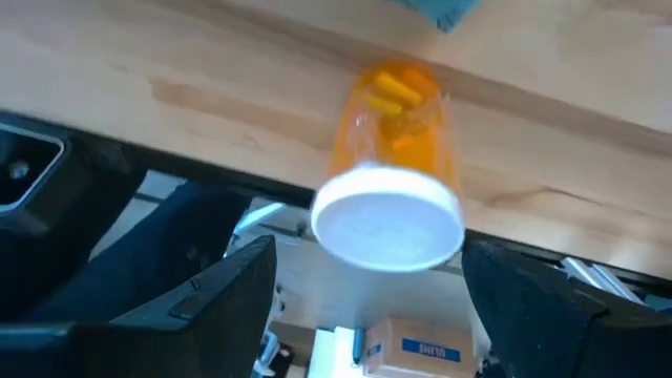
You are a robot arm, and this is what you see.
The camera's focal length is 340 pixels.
### sideways offset the white cap at <389, 221> vs gripper
right by 0.3 centimetres

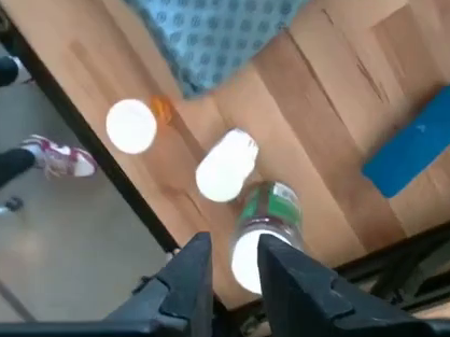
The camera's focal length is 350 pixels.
### sideways offset the blue tube vs gripper
right by 17.5 centimetres

